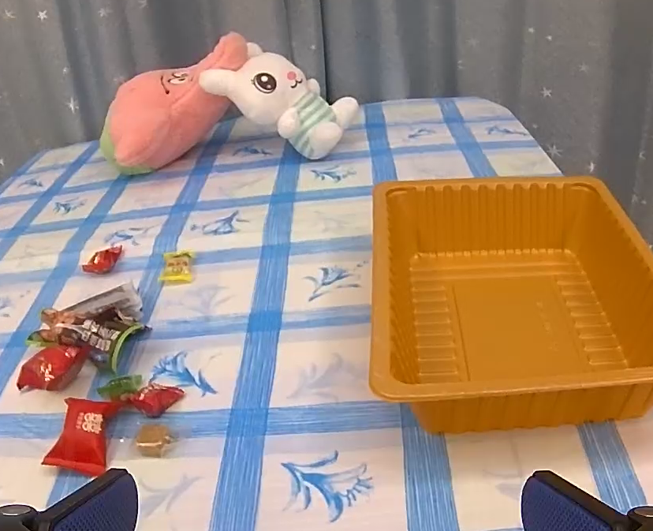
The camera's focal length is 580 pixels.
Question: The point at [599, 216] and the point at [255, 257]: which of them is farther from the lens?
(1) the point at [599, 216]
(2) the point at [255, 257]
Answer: 2

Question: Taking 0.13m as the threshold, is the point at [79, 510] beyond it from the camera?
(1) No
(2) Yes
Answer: 1

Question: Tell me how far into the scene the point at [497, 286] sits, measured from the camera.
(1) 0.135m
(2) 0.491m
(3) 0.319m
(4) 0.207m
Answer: 2

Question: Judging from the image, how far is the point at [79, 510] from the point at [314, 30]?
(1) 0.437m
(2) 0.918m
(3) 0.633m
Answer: 2

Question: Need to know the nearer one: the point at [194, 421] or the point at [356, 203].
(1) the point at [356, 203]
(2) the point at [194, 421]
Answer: 2

